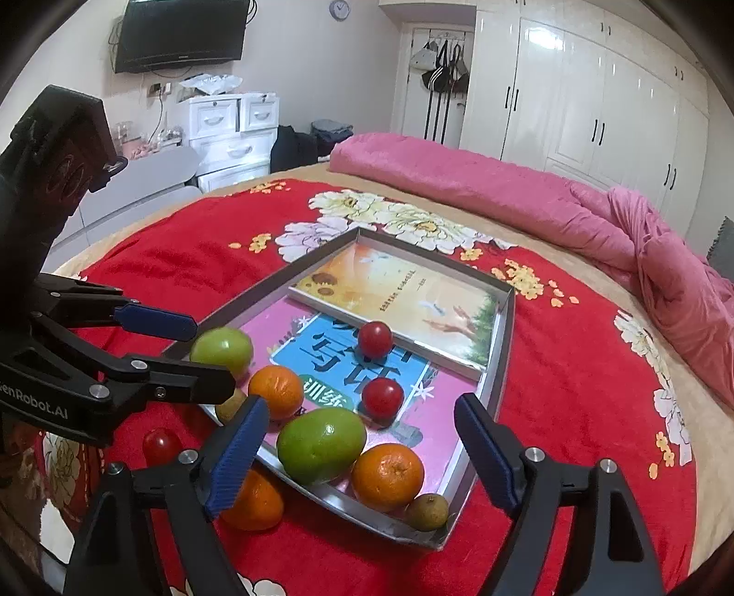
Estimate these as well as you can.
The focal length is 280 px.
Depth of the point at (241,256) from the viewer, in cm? It's about 32.7 cm away.
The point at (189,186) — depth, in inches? That's 42.0 in.
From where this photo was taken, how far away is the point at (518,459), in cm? Maybe 6.3 cm.
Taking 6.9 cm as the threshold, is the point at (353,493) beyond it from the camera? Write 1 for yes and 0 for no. 1
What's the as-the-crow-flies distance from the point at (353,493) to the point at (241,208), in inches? roughly 19.0 in
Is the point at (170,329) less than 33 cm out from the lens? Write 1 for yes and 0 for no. 1
